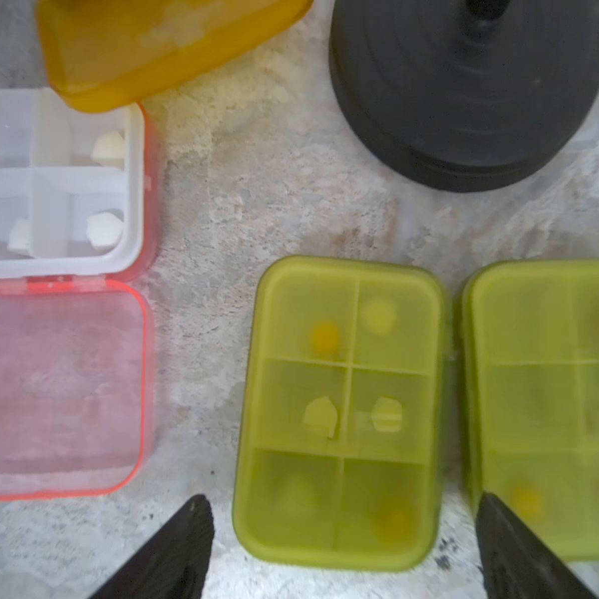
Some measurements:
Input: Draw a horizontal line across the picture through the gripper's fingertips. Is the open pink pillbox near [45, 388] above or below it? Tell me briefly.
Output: In the picture, the open pink pillbox near [45, 388] is above the gripper's fingertips.
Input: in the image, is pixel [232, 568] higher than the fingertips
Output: No.
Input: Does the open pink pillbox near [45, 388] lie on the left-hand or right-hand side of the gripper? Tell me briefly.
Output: From what I can see, left.
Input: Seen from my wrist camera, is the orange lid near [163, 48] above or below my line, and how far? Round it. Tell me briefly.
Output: Nudge it 12 cm up.
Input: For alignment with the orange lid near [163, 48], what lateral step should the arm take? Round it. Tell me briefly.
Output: Estimate: 7 cm left.
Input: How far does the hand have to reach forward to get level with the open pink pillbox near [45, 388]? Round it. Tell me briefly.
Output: Something like 4 cm.
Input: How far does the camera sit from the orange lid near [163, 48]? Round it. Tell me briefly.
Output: I'd estimate 12 cm.
